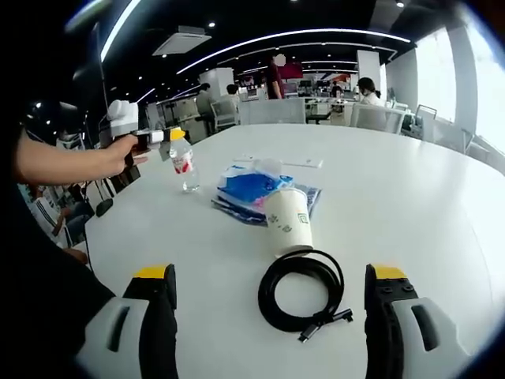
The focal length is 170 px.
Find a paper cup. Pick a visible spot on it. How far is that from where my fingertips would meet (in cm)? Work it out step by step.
Where the fingertips would meet: pixel (278, 260), depth ≈ 12.8 cm
Paper cup: pixel (285, 207), depth ≈ 22.0 cm
Forward = object depth - fingertip depth = 22.0 - 12.8 = 9.2 cm
Right of the fingertips ≈ 1.6 cm
Down from the fingertips ≈ -3.5 cm
Distance = √(forward² + right² + down²) = √(9.2² + 1.6² + (-3.5)²) = 10.0 cm
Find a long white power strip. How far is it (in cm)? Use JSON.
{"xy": [314, 163], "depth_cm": 48.1}
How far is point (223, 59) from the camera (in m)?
3.980
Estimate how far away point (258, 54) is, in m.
4.118
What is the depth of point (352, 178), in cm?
39.2
